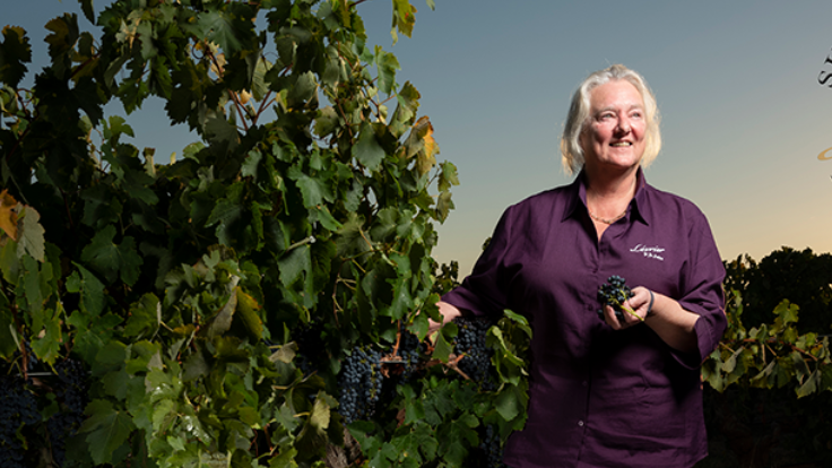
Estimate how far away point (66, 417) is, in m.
1.815
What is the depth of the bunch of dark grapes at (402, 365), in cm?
210.0
